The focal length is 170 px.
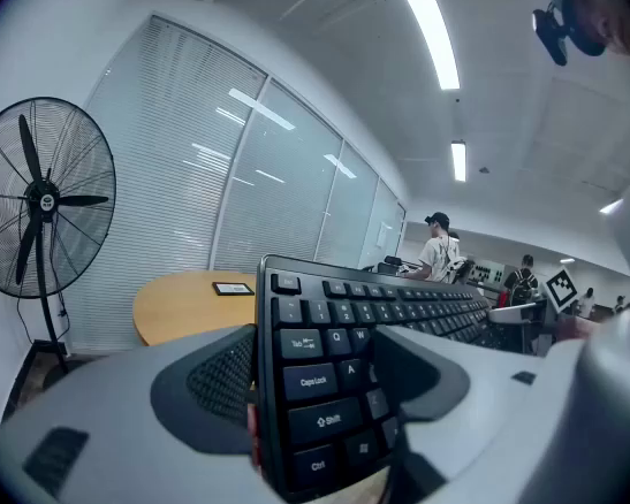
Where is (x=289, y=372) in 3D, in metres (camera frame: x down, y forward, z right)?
(0.054, 0.069, -0.011)

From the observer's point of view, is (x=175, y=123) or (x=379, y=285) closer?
(x=379, y=285)

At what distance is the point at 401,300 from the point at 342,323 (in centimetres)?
5.5

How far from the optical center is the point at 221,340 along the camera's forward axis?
6.5 centimetres

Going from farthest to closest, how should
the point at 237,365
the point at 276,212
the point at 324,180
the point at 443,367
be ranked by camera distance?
the point at 324,180 > the point at 276,212 > the point at 237,365 > the point at 443,367

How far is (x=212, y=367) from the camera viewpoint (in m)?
0.05

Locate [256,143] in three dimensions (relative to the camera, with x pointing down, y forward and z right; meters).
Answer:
(-0.431, 0.597, -0.233)

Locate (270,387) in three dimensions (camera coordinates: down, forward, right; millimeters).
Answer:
(61, 66, -20)

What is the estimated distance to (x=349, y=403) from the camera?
6.8 cm

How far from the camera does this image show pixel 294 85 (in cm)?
56.0

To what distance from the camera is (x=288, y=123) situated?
64.7cm

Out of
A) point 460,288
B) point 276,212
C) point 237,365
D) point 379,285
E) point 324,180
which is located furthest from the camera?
point 324,180

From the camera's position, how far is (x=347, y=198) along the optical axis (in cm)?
121.5

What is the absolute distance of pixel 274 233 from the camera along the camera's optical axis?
2.925ft

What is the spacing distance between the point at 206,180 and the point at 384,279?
26.18 inches

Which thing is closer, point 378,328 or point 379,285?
point 378,328

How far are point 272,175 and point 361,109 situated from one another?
2.797ft

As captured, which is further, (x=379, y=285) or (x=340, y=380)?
(x=379, y=285)

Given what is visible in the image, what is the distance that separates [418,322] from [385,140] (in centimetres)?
169.7

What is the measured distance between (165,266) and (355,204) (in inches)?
49.52

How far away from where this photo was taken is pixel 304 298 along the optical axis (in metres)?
0.10

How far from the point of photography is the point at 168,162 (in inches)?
15.87

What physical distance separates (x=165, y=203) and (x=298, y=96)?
684mm
